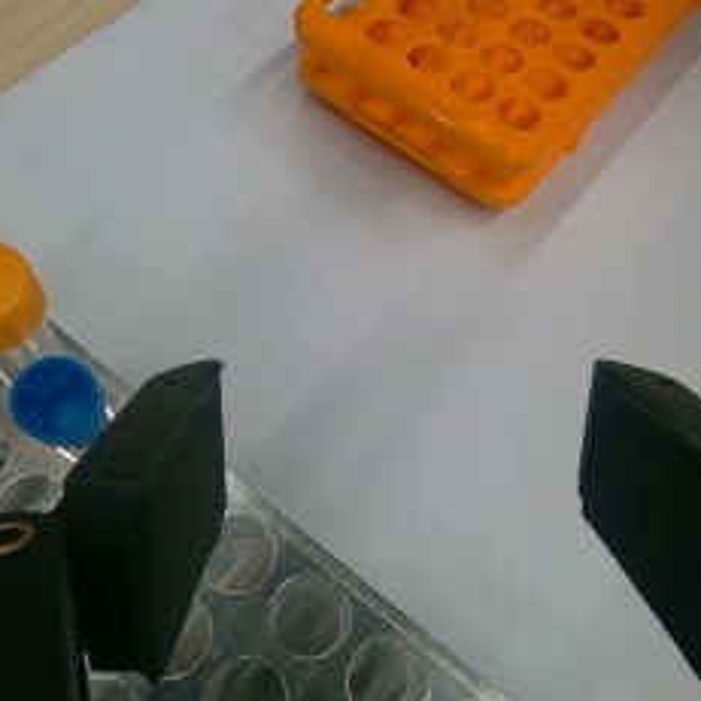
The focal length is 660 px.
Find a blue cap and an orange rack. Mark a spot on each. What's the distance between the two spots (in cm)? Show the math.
Blue cap: at (59, 402), depth ≈ 12.3 cm
Orange rack: at (477, 80), depth ≈ 27.1 cm
Difference in the image plane ≈ 16.5 cm
Depth difference = 27.1 - 12.3 = 14.8 cm
Straight-line distance = √(difference in the image plane² + depth difference²) = √(16.5² + 14.8²) = 22.2 cm
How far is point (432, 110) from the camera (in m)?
0.264
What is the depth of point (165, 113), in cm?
31.2
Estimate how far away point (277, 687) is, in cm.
14.8
